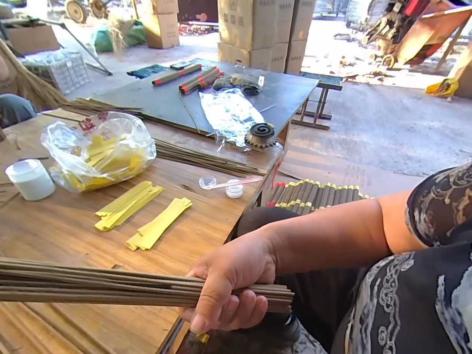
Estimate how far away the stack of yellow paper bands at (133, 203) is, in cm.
47.1
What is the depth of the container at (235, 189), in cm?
50.3
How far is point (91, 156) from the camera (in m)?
0.51
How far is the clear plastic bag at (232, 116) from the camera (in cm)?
74.7
